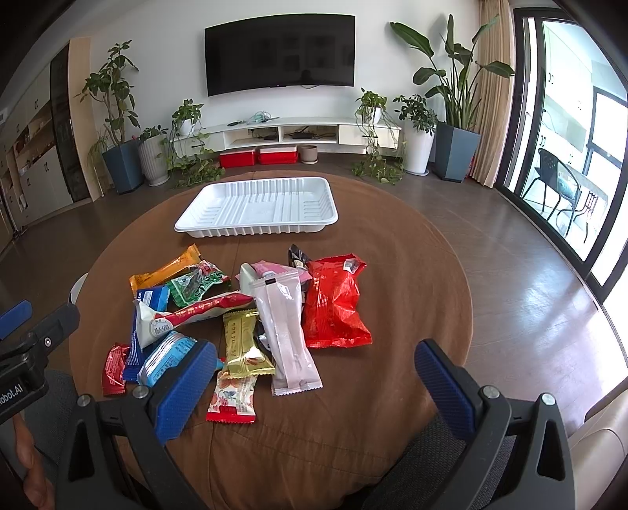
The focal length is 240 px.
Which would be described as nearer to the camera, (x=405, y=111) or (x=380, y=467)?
(x=380, y=467)

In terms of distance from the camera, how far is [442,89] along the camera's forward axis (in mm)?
1434

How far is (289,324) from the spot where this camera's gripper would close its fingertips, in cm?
6.5

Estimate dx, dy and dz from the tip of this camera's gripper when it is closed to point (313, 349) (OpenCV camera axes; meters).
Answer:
(-0.003, 0.038, 0.094)

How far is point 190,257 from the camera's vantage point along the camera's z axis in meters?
0.291

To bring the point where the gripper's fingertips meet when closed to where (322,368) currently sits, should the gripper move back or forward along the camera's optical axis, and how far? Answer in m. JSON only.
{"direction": "forward", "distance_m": 0.079}

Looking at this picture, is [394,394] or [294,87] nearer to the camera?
[394,394]

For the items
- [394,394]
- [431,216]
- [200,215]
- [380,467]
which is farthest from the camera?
[431,216]

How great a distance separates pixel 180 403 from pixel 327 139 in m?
2.141

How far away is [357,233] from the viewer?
1.203ft

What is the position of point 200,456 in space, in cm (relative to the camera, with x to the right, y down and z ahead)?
(-9.6, 15.5, 13.9)

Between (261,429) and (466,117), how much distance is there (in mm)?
2421

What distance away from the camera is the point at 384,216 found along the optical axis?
1.329 feet

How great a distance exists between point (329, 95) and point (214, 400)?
7.620 ft

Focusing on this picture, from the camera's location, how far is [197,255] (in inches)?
11.79

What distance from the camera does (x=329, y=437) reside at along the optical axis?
160mm

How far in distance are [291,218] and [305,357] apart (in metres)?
0.269

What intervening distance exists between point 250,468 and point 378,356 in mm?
156

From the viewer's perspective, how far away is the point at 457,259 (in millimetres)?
316

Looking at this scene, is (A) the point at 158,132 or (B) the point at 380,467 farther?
(A) the point at 158,132

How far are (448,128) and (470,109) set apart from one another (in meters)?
0.336

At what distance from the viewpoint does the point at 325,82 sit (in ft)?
5.321

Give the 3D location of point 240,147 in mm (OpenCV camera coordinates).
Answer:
(-663, -1100, 1838)

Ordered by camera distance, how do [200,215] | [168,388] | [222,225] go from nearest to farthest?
1. [168,388]
2. [222,225]
3. [200,215]

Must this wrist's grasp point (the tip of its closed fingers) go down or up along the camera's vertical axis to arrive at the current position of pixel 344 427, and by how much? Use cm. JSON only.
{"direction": "down", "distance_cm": 9.2}

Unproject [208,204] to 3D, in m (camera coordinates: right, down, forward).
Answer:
(-0.224, -0.141, 0.455)

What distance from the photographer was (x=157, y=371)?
13.7 centimetres
